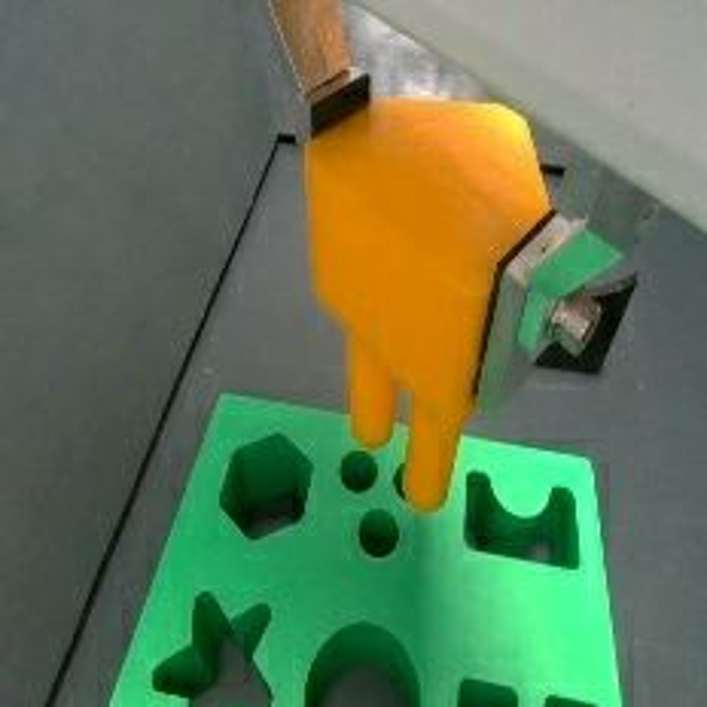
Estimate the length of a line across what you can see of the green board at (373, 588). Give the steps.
True span ≈ 22.9 cm
Edge pixels: (153, 588), (604, 588)
Span in pixels = 604 - 153 = 451 px
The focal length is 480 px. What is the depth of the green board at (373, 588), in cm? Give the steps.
Depth = focal length × true span / span in pixels = 480 × 22.9 / 451 = 24.4 cm
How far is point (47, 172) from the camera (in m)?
0.32
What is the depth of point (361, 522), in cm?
26.1
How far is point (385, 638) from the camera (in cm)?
23.6
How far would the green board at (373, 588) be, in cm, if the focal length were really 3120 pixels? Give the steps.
Depth = focal length × true span / span in pixels = 3120 × 22.9 / 451 = 158.4 cm
